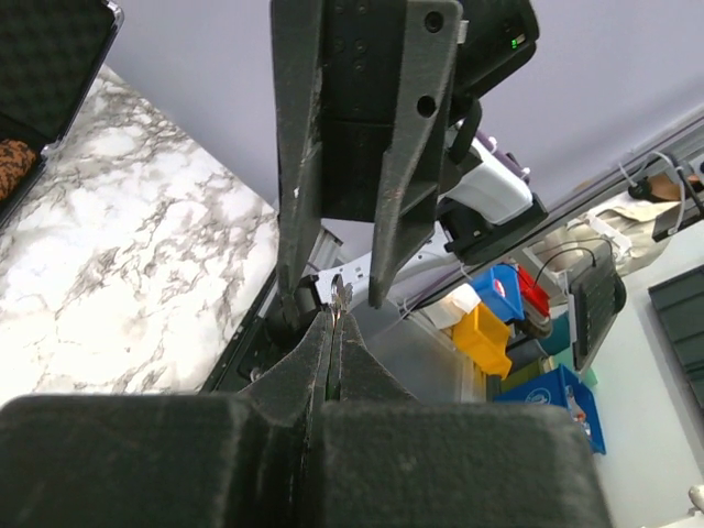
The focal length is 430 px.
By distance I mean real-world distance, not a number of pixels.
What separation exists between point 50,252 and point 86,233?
56mm

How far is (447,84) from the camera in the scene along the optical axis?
17.4 centimetres

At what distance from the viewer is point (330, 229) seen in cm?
95.3

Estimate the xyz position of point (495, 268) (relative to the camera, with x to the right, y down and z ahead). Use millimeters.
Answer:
(423, -1, 1294)

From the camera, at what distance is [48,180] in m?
0.591

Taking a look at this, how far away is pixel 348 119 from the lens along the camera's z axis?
0.658 feet

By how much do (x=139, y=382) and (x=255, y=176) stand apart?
48.3 centimetres

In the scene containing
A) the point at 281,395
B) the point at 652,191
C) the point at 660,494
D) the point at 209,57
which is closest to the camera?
the point at 281,395

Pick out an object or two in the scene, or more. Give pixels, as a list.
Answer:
- keyring [339, 293]

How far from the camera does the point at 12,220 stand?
21.05 inches

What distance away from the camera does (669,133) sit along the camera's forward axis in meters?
0.656

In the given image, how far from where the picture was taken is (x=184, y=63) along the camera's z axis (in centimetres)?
77.5

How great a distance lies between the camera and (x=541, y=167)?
751 millimetres

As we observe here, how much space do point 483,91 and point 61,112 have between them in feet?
1.808

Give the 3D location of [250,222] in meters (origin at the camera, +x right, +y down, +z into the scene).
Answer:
(-0.198, -0.088, 0.817)

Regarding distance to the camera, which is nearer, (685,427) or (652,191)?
(652,191)

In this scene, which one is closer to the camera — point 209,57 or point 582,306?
point 582,306

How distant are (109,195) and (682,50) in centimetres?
85.7
